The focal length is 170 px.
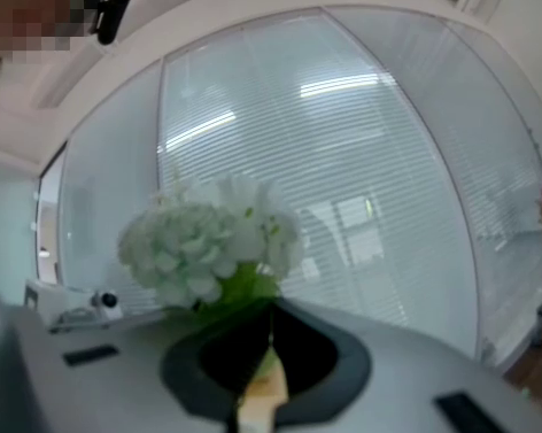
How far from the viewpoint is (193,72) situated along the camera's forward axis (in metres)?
0.711

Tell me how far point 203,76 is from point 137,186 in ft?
2.059

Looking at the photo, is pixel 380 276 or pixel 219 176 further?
pixel 219 176

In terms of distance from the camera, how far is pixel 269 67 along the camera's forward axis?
643 mm

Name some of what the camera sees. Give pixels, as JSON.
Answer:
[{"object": "flower heads", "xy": [202, 241]}]

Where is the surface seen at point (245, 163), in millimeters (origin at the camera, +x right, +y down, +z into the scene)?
(-90, -184, 583)

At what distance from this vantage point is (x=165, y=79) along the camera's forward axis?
739mm

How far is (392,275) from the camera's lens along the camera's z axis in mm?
466

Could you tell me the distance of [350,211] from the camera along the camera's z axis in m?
0.513

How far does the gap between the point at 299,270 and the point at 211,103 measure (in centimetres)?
75.1

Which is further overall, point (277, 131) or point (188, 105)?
point (188, 105)

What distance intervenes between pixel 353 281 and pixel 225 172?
21.80 inches

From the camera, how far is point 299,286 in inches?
19.90

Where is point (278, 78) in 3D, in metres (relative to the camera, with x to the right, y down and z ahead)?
(0.033, -0.589, 0.623)

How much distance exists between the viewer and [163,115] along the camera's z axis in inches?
27.02

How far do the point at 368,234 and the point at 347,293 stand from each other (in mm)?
192

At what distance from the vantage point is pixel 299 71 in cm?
61.5

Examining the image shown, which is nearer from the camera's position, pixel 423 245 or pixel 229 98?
pixel 423 245
